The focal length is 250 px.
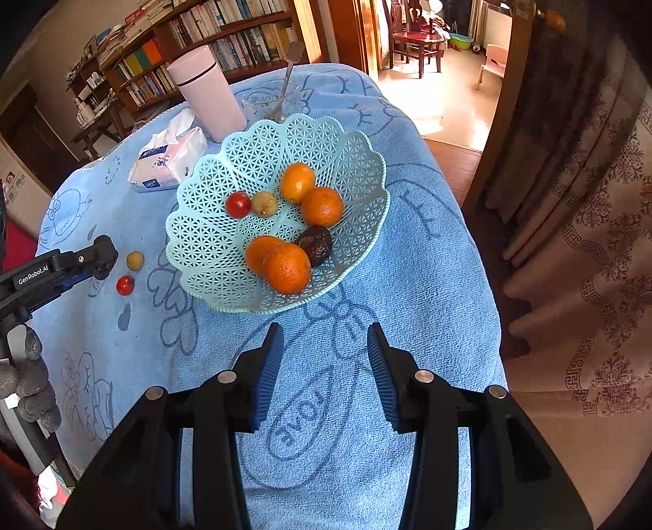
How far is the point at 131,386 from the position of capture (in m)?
0.209

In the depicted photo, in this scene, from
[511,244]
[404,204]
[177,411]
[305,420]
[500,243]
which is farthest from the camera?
[500,243]

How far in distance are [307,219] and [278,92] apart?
0.218m

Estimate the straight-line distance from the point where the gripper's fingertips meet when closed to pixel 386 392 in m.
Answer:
0.058

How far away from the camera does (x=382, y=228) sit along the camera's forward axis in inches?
8.56

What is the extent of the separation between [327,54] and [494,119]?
0.944 m

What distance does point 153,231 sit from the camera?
0.287 metres

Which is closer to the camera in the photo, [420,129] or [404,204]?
[404,204]

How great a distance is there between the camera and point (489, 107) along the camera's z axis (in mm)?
1434

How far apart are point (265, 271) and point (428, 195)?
0.517 feet

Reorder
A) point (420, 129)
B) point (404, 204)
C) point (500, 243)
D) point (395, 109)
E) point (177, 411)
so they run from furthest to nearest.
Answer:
point (420, 129) > point (500, 243) > point (395, 109) > point (404, 204) > point (177, 411)

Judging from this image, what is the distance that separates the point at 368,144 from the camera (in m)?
0.206

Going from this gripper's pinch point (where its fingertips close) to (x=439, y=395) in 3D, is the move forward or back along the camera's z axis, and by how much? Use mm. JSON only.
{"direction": "back", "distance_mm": 67}

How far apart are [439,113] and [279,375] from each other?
192.4 cm

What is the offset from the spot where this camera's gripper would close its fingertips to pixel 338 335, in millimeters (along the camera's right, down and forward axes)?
(11, 18, 67)

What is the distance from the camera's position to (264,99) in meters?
0.298

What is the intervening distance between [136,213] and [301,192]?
0.948 ft

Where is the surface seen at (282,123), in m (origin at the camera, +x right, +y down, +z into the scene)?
(-0.045, -0.161, 0.246)

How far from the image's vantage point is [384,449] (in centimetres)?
15.0

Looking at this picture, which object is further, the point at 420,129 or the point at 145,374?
the point at 420,129

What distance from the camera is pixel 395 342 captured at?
18.0 centimetres

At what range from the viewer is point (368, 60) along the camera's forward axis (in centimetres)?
93.9

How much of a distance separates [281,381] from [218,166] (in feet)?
0.778

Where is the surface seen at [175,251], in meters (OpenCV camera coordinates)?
(-0.140, -0.015, 0.208)

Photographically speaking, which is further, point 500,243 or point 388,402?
point 500,243

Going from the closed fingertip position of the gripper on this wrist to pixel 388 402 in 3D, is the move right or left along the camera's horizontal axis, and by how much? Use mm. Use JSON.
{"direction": "right", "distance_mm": 20}

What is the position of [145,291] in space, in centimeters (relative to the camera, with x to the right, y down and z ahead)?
(-22.2, 3.0, 25.5)
